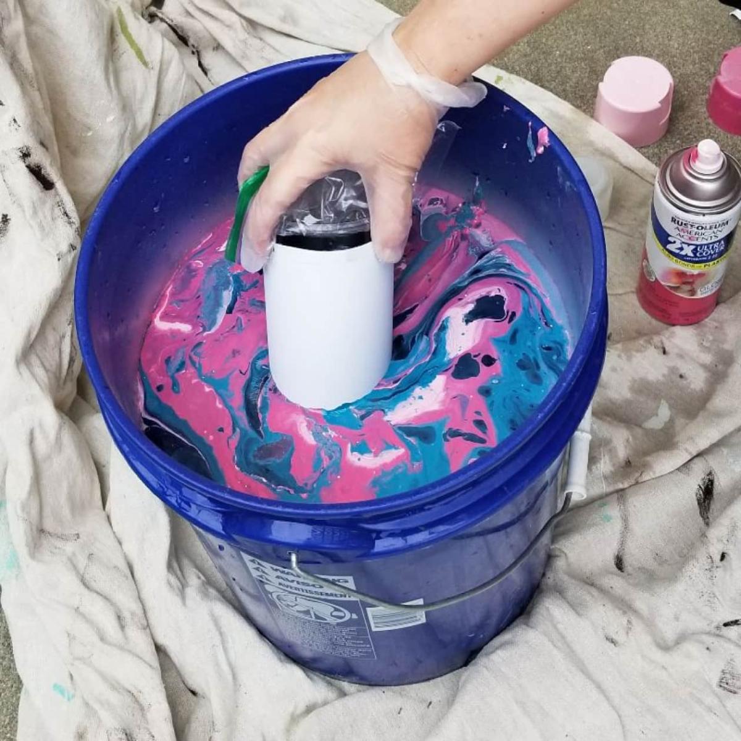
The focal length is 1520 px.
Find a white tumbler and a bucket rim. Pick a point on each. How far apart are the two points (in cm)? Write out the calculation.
White tumbler: at (327, 319), depth ≈ 91.6 cm
Bucket rim: at (355, 506), depth ≈ 81.1 cm
Offset across the image ≈ 10.5 cm
Depth offset = 91.6 − 81.1 = 10.5 cm
Distance = √(offset across the image² + depth offset²) = √(10.5² + 10.5²) = 14.8 cm
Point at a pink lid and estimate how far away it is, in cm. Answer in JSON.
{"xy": [636, 100], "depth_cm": 127.8}
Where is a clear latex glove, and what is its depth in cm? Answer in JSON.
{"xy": [353, 139], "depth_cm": 87.0}
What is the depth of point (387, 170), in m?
0.883
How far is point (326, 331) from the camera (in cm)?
92.1
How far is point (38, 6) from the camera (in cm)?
111.9
